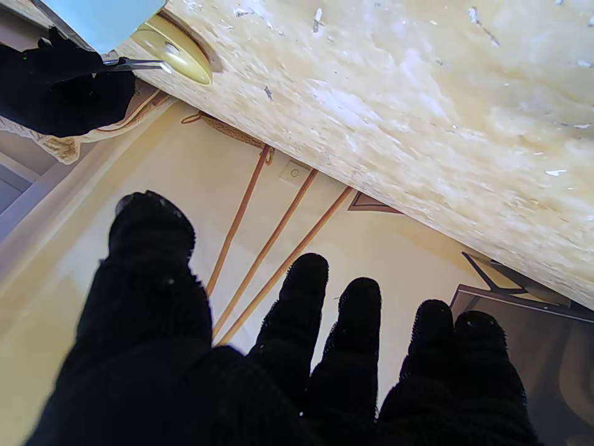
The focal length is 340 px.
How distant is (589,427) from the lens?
17.09 inches

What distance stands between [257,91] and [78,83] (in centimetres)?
16.9

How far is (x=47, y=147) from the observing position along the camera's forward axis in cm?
65.6

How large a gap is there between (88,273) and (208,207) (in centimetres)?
22.4

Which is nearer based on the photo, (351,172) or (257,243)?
(351,172)

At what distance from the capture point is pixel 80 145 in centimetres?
66.1

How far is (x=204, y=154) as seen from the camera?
65.9cm

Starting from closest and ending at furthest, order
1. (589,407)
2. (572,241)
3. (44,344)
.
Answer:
(572,241), (589,407), (44,344)

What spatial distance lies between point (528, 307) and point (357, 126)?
421 mm

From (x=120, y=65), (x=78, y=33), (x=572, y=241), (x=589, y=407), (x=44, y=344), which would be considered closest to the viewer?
(x=78, y=33)

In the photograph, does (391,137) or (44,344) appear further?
(44,344)

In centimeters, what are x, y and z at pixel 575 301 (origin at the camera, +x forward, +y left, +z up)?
(43.8, -39.1, -11.0)

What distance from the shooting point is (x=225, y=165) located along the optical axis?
25.59 inches

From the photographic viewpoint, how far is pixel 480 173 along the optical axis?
25.7 cm

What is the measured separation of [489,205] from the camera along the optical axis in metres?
0.306

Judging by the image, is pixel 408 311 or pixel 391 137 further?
pixel 408 311

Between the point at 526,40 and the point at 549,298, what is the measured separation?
1.623 feet

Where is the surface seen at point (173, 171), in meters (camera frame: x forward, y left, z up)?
(0.652, 0.228, 0.096)

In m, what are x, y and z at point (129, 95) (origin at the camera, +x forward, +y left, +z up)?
(0.367, 0.173, 0.132)

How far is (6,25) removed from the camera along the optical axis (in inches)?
29.14

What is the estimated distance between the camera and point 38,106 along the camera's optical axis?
316 mm

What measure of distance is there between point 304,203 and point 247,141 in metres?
0.167

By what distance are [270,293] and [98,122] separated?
1.119 ft
